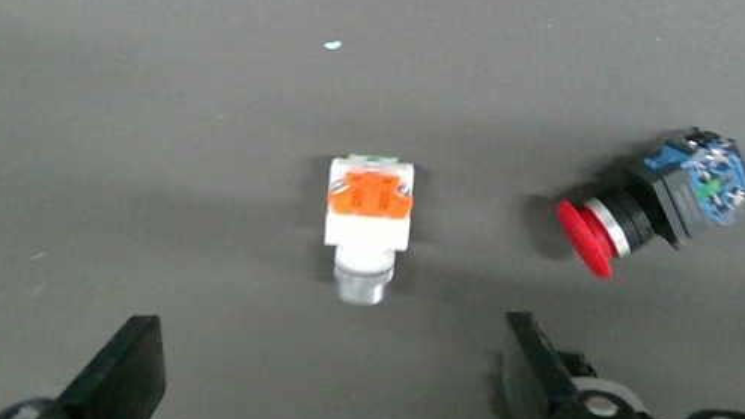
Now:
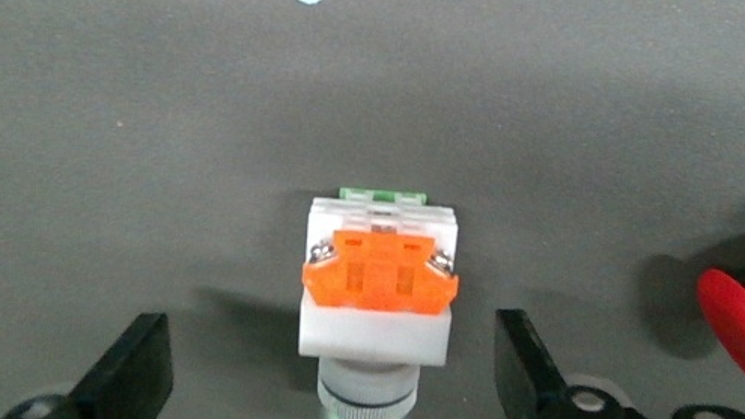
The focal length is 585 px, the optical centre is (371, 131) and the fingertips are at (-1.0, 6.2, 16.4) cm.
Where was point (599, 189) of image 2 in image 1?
[497, 154]
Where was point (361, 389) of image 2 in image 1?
[360, 265]
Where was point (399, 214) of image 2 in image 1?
[381, 166]
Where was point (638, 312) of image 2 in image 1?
[521, 227]
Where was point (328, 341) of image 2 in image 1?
[342, 234]
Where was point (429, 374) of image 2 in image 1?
[399, 255]
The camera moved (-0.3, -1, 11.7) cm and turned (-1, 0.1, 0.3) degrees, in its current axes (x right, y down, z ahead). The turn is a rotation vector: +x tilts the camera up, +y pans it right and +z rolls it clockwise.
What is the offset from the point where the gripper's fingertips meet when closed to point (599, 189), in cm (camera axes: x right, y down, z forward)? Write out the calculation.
Match in image 1: (497, 154)
Lens distortion: small
With the camera's turn undone = (497, 154) rotated by (1, -0.1, -0.3) degrees = (496, 143)
Parallax in x = 496 - 599 = -103 px
Pixels from centre = 496 - 371 = 125 px
Depth = (focal length * move right - pixels from centre * move ahead) / parallax = (585 * (-0.3) - 125 * 11.7) / (-103) = (-175.5 - 1462.5) / (-103) = -1638 / (-103) = 15.9 cm
Right of the camera = (x - centre x) * depth / focal length = (599 - 371) * 15.9 / 585 = 6.2 cm
Down from the camera = (y - centre y) * depth / focal length = (189 - 131) * 15.9 / 585 = 1.6 cm
From the fingertips = (right, down, depth) - fingertips = (6.2, 1.6, 15.9) - (-1.0, 6.2, 16.4) = (7.2, -4.6, -0.5) cm
Between the fingers? no
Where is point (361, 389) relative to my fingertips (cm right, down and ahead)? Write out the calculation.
Match in image 1: (360, 265)
Lens distortion: small
With the camera's turn undone = (360, 265) rotated by (1, -0.1, -0.3) degrees = (360, 254)
Parallax in y = 254 - 389 = -135 px
Pixels from centre = 254 - 131 = 123 px
Depth = (focal length * move down - pixels from centre * move ahead) / parallax = (585 * (-1) - 123 * 11.7) / (-135) = (-585 - 1439.1) / (-135) = -2024.1 / (-135) = 15.0 cm
Right of the camera = (x - centre x) * depth / focal length = (361 - 371) * 15.0 / 585 = -0.3 cm
Down from the camera = (y - centre y) * depth / focal length = (389 - 131) * 15.0 / 585 = 6.6 cm
From the fingertips = (right, down, depth) - fingertips = (-0.3, 6.6, 15.0) - (-1.0, 6.2, 16.4) = (0.7, 0.4, -1.4) cm
Between the fingers? yes
